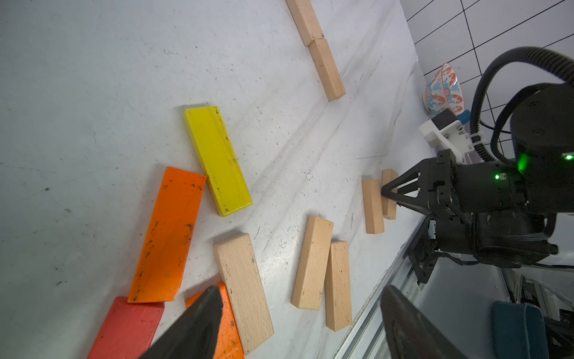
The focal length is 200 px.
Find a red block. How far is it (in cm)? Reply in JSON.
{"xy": [130, 324], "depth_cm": 12.8}
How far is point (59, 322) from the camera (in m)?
0.121
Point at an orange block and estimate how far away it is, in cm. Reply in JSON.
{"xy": [158, 277], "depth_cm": 14.0}
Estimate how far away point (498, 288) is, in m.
0.619
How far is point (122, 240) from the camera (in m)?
0.142
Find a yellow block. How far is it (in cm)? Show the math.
Pixel: (202, 118)
Opposite edges: (201, 164), (234, 152)
Size in pixels = sqrt((234 - 201)**2 + (164 - 152)**2) = 35 px
Actual size ~ 2.9 cm
Depth = focal length * actual size / size in pixels = 200 * 2.9 / 35 = 16.6 cm
